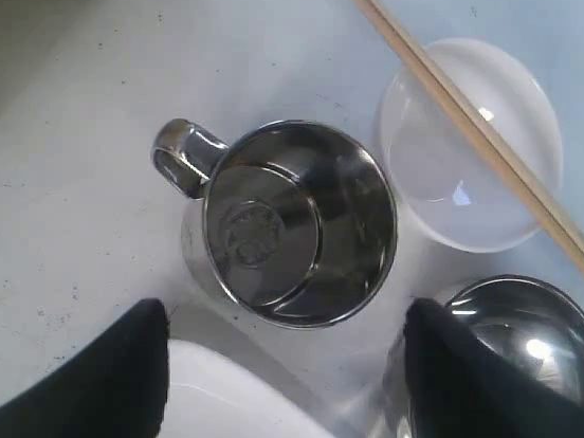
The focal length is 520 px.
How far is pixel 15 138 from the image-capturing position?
24.1 centimetres

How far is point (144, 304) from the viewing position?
0.366ft

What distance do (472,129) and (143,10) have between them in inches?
7.08

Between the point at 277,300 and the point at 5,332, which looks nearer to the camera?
the point at 5,332

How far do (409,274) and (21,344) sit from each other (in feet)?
0.666

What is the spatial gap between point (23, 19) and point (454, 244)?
0.774ft

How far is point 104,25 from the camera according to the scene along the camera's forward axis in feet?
0.856

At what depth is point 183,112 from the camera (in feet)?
0.884

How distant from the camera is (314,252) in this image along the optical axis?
28.5 cm

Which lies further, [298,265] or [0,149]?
[298,265]

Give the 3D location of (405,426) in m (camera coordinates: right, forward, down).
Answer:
(0.050, 0.238, 0.092)

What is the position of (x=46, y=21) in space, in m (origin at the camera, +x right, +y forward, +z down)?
(-0.121, 0.252, -0.097)

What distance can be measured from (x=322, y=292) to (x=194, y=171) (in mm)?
96

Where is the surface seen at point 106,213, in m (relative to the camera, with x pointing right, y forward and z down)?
(-0.090, 0.251, -0.003)

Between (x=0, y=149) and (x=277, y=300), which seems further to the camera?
(x=277, y=300)

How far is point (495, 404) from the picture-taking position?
0.255ft

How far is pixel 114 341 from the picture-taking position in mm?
95

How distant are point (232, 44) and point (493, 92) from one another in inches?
5.80

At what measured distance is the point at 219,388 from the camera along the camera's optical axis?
0.823 feet

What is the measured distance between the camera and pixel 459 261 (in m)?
0.317

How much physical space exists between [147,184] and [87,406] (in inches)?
7.61
